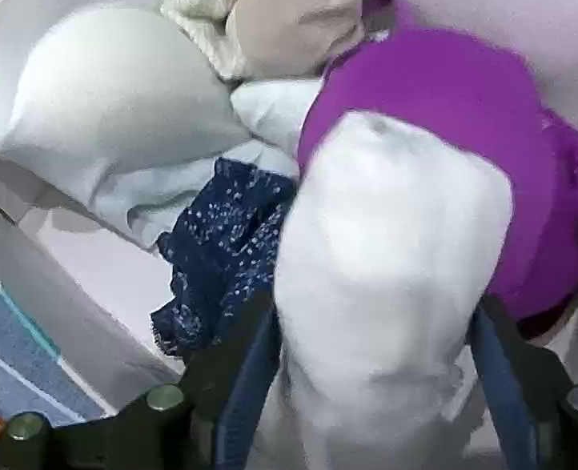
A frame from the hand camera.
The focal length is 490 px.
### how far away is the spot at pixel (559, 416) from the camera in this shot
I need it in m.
0.071 m from the camera.

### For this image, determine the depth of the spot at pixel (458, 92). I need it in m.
Estimated at 0.159 m.

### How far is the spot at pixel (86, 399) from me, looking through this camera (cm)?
Close to 21.4 cm.

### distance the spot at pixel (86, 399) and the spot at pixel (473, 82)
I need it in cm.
Somewhere around 21.9 cm.

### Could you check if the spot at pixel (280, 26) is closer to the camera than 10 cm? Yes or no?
no

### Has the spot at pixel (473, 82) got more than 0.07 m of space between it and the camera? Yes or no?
yes

